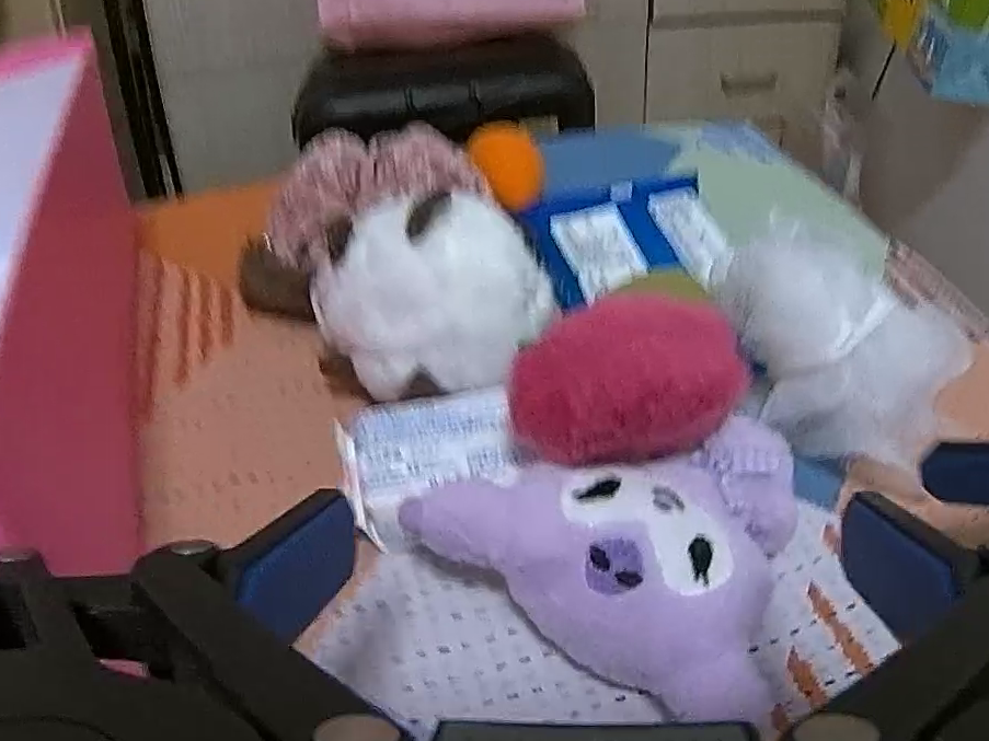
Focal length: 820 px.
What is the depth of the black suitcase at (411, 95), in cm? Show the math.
True size ~ 34.4 cm
Edge pixels: (295, 106), (589, 80)
Apparent size = sqrt((589 - 295)**2 + (106 - 80)**2) = 295 px
Depth = focal length * true size / apparent size = 820 * 34.4 / 295 = 95.6 cm
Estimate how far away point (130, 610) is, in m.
0.083
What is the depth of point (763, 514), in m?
0.225
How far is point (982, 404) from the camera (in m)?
0.296
